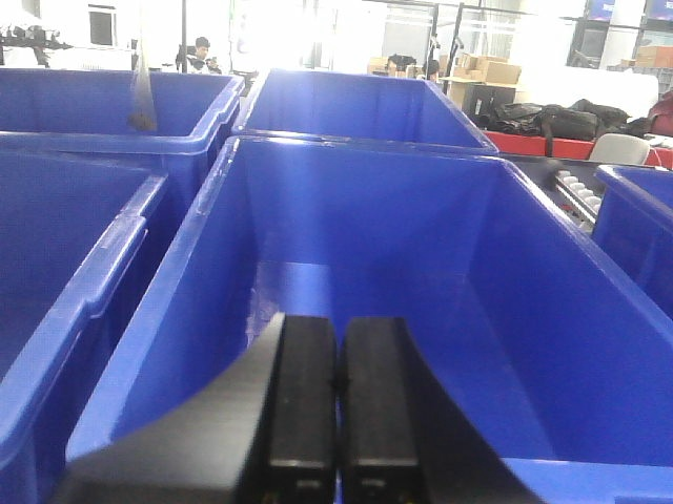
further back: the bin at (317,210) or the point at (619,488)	the bin at (317,210)
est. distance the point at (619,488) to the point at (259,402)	8.9 in
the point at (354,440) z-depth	3.0 in
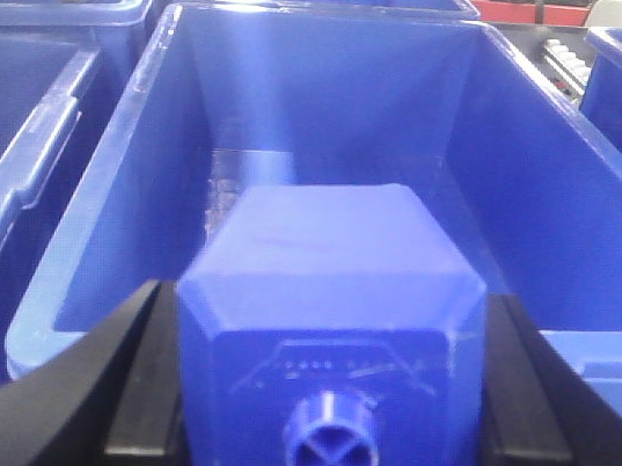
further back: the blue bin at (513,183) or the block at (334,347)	the blue bin
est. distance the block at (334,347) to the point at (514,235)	19.0 in
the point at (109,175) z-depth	13.1 in
